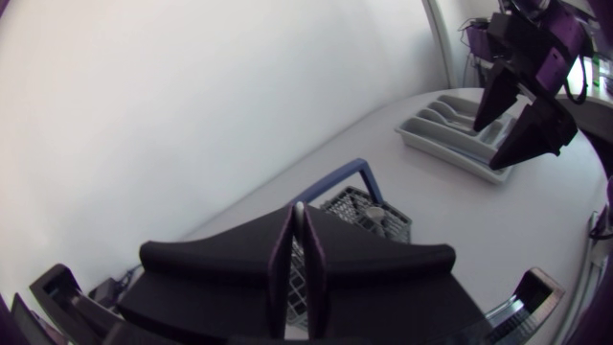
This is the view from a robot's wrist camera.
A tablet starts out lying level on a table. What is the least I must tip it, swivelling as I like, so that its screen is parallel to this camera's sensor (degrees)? 58 deg
